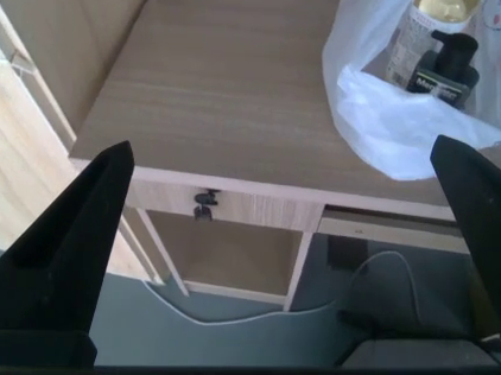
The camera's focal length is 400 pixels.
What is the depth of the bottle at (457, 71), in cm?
40.7
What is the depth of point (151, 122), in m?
0.50
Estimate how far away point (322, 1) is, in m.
0.65
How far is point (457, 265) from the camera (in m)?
1.12
